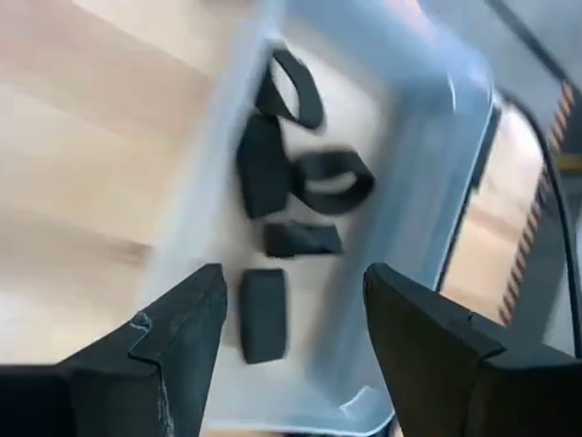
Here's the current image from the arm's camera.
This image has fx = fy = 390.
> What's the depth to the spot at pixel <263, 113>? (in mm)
~196 mm
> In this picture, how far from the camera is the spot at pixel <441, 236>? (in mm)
~215 mm
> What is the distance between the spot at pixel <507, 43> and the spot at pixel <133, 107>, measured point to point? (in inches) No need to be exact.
~76 in
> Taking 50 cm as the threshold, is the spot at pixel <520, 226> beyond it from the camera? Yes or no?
no
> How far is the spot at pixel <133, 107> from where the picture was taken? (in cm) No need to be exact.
~17 cm
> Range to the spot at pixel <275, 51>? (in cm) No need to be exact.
~19 cm
